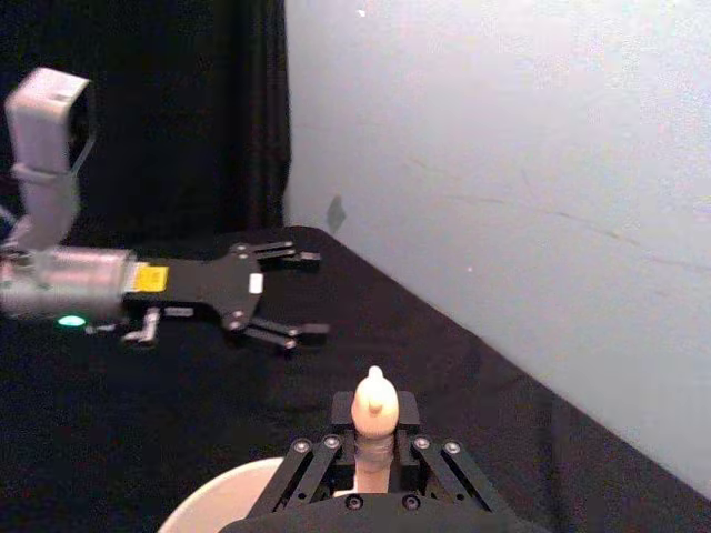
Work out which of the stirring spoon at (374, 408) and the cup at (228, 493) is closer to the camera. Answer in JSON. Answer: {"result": "stirring spoon"}
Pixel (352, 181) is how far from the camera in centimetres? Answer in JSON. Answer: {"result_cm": 73.2}
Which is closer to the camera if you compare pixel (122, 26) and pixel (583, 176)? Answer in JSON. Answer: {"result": "pixel (583, 176)"}
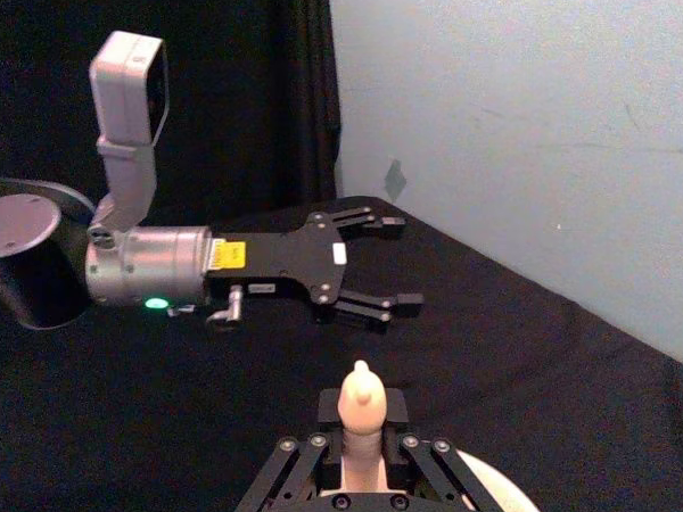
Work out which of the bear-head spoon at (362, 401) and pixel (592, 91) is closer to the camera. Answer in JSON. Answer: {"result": "bear-head spoon at (362, 401)"}
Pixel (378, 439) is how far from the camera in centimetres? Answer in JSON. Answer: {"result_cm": 14.3}
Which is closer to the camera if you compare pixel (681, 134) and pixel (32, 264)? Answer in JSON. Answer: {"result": "pixel (32, 264)"}
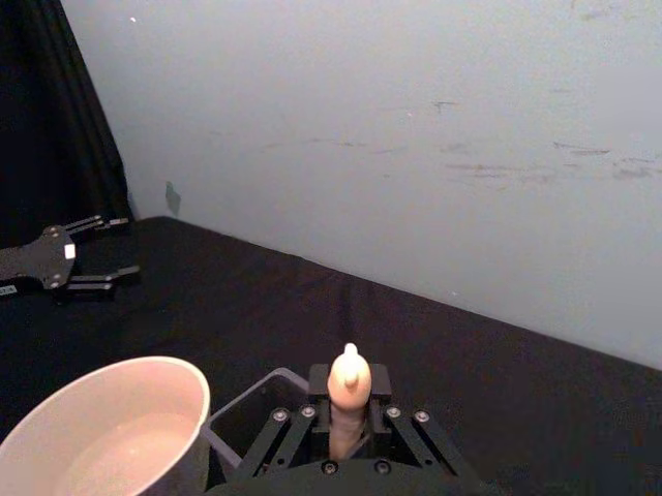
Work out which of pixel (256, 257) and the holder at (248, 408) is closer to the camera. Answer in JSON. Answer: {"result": "holder at (248, 408)"}
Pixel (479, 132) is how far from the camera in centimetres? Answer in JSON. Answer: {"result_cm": 37.3}
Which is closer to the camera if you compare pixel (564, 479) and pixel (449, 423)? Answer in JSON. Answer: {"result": "pixel (564, 479)"}
